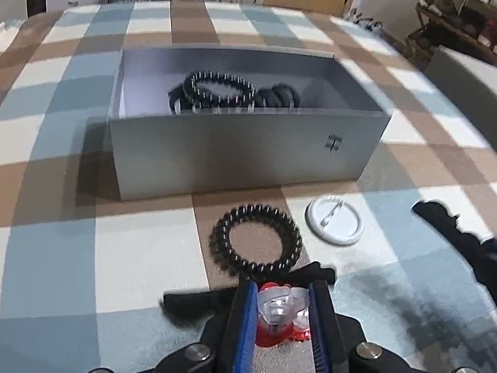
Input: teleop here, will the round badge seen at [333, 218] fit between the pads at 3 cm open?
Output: No.
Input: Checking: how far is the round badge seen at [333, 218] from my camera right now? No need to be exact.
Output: The distance between the lens and the round badge seen at [333, 218] is 22 cm.
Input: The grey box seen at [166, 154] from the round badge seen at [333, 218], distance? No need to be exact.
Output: The direct distance between the grey box seen at [166, 154] and the round badge seen at [333, 218] works out to 12 cm.
